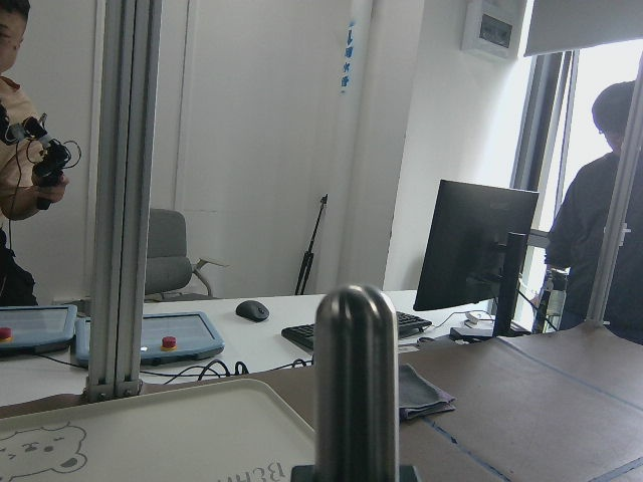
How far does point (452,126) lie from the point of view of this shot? 8.3 ft
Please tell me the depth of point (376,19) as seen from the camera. 8.2 ft
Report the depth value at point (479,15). 7.9 ft
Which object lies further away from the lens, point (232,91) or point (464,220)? point (232,91)
